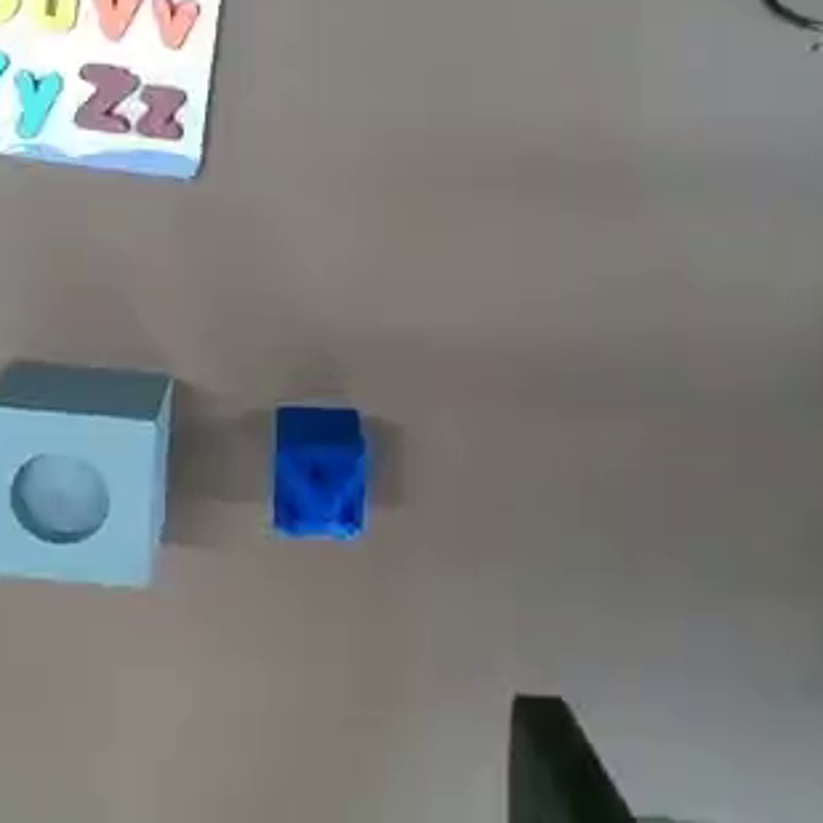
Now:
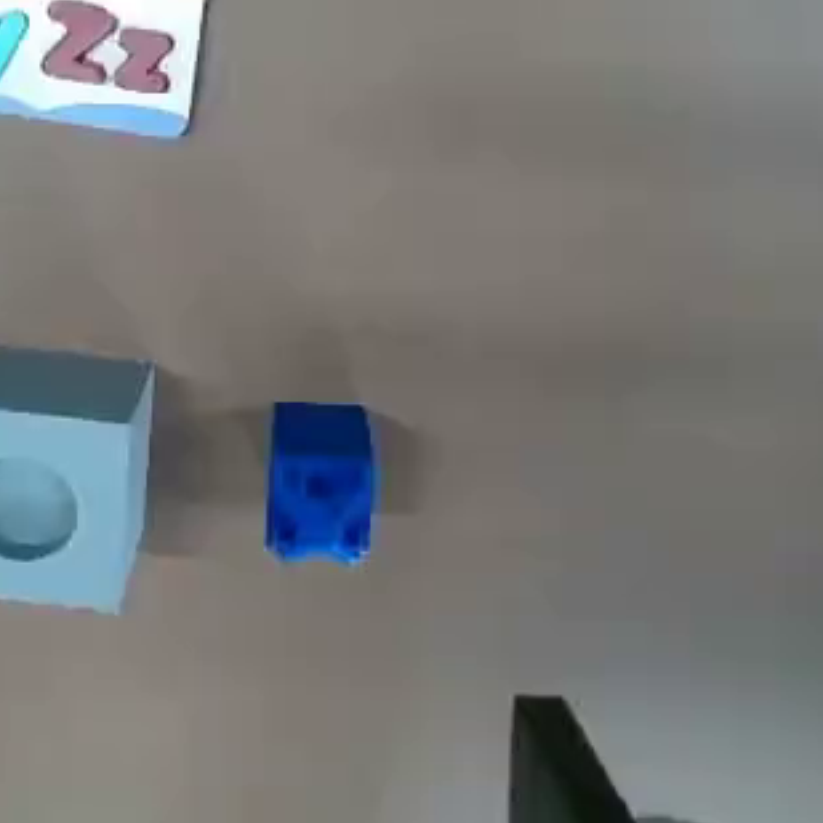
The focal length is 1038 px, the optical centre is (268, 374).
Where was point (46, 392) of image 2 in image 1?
[81, 398]
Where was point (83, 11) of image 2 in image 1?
[110, 73]
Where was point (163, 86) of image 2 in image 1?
[178, 133]
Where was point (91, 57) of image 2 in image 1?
[117, 111]
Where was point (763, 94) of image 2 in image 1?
[690, 132]
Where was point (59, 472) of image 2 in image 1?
[94, 466]
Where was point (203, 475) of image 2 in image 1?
[217, 473]
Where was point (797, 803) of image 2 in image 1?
[757, 765]
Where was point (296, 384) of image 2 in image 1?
[296, 388]
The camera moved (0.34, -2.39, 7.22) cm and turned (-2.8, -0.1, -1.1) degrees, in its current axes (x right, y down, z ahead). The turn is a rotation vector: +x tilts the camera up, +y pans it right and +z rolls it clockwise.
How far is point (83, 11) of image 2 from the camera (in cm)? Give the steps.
In image 1: (110, 73)
Lens distortion: small
Corrected for the turn = (110, 73) rotated by (2.8, 0.1, 1.1) degrees = (116, 14)
Disparity in x = 116 - 83 = 33 px
Pixels from centre = 116 - 268 = -152 px
Depth = (focal length · move right - pixels from centre · move ahead) / disparity = (1038 · 0.34 - (-152) · 7.22) / 33 = (352.92 - (-1097.44)) / 33 = 1450.36 / 33 = 44.0 cm
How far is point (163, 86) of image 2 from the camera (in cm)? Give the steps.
In image 1: (178, 133)
Lens distortion: small
Corrected for the turn = (178, 133) rotated by (2.8, 0.1, 1.1) degrees = (184, 77)
Disparity in x = 184 - 163 = 21 px
Pixels from centre = 184 - 268 = -84 px
Depth = (focal length · move right - pixels from centre · move ahead) / disparity = (1038 · 0.34 - (-84) · 7.22) / 21 = (352.92 - (-606.48)) / 21 = 959.4 / 21 = 45.7 cm
